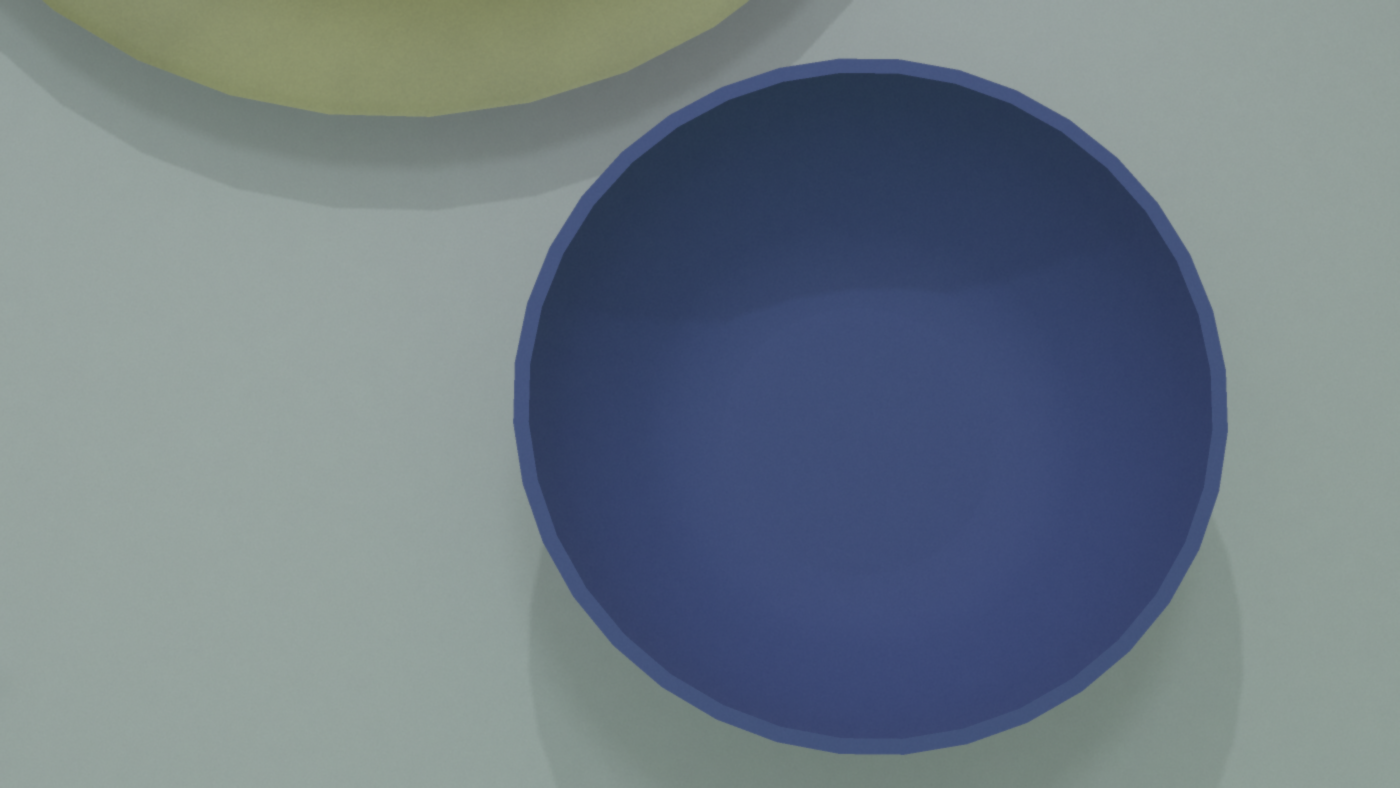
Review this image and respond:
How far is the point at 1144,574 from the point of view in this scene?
54.1cm

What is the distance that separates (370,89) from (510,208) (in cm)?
3.9

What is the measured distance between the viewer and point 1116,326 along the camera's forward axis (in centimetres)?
56.6

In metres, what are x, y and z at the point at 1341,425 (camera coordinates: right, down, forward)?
(0.134, 0.007, 0.584)

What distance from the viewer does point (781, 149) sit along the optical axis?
569mm

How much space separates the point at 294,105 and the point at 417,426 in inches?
2.80

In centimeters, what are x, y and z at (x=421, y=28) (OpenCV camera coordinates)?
(-5.9, -7.7, 58.9)

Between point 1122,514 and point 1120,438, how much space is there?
1.7 centimetres

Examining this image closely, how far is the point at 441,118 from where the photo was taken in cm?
59.8

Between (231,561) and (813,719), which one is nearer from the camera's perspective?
(813,719)

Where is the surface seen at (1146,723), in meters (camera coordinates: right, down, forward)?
(0.091, 0.067, 0.570)

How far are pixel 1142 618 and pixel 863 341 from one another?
0.090 meters

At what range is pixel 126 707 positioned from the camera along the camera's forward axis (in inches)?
22.42

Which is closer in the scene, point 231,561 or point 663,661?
point 663,661

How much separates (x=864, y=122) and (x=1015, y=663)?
0.113 meters

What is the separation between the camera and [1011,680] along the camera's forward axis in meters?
0.542

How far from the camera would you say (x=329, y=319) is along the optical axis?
0.588 meters

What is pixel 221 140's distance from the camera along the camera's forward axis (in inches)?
23.50

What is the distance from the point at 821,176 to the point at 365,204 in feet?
0.321

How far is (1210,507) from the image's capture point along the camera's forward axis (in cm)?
53.5

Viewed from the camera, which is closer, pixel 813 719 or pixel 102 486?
pixel 813 719
